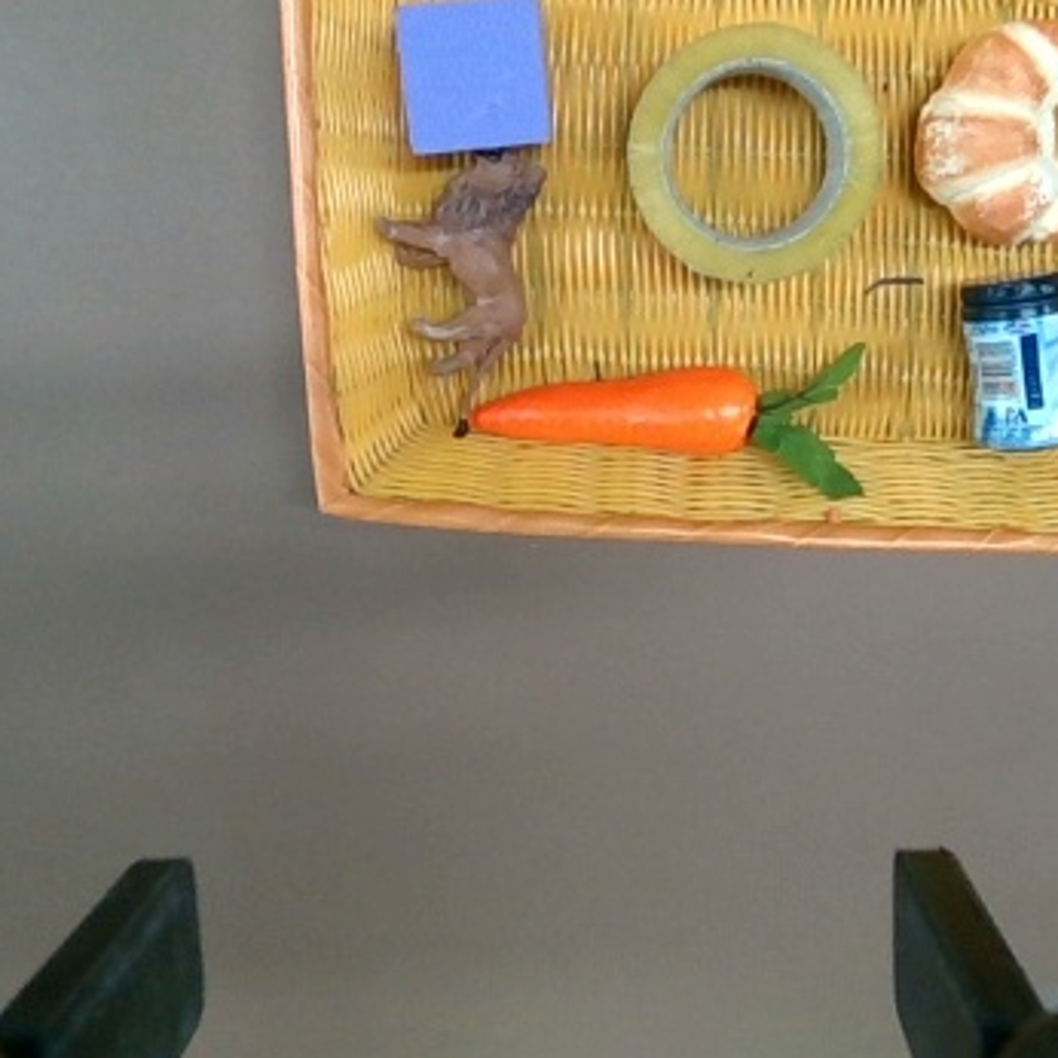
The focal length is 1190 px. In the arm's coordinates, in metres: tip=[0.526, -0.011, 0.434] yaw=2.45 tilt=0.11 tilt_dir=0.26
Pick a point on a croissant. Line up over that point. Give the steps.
Croissant: at (983, 148)
Where the gripper would land: (649, 395)
Gap right in the image ≈ 0.148 m
Gap up in the image ≈ 0.113 m
Image right, in the arm's axes = (cos(yaw), sin(yaw)) = (cos(2.45), sin(2.45)) = (-0.770, 0.638)
Image up, in the arm's axes = (-sin(yaw), cos(yaw)) = (-0.638, -0.770)
Move = gap right × image right + gap up × image up = 0.148 × (-0.770, 0.638) + 0.113 × (-0.638, -0.770) = (-0.186, 0.007) m
Target = tip + move = (0.526, -0.011) + (-0.186, 0.007) = (0.340, -0.004) m
Length of the move = √((-0.186)² + 0.007²) = 0.186 m
Lined up before moving (within 0.02 m)? 0.186 ≥ 0.02, so no
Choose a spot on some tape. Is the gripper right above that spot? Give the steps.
Tape: at (775, 53)
Where the gripper would land: (649, 395)
Gap right in the image ≈ 0.056 m
Gap up in the image ≈ 0.154 m
Image right, in the arm's axes = (cos(yaw), sin(yaw)) = (cos(2.45), sin(2.45)) = (-0.770, 0.638)
Image up, in the arm's axes = (-sin(yaw), cos(yaw)) = (-0.638, -0.770)
Move = gap right × image right + gap up × image up = 0.056 × (-0.770, 0.638) + 0.154 × (-0.638, -0.770) = (-0.141, -0.083) m
Target = tip + move = (0.526, -0.011) + (-0.141, -0.083) = (0.385, -0.094) m
Length of the move = √((-0.141)² + (-0.083)²) = 0.164 m
Lined up (within 0.02 m)? 0.164 ≥ 0.02, so no
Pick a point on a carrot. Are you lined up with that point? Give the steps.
Carrot: at (692, 408)
Where the gripper would land: (649, 395)
Gap right in the image ≈ 0.021 m
Gap up in the image ≈ -0.005 m
Image right, in the arm's axes = (cos(yaw), sin(yaw)) = (cos(2.45), sin(2.45)) = (-0.770, 0.638)
Image up, in the arm's axes = (-sin(yaw), cos(yaw)) = (-0.638, -0.770)
Move = gap right × image right + gap up × image up = 0.021 × (-0.770, 0.638) + (-0.005) × (-0.638, -0.770) = (-0.013, 0.017) m
Target = tip + move = (0.526, -0.011) + (-0.013, 0.017) = (0.513, 0.006) m
Length of the move = √((-0.013)² + 0.017²) = 0.021 m
Lined up (within 0.02 m)? 0.021 ≥ 0.02, so no
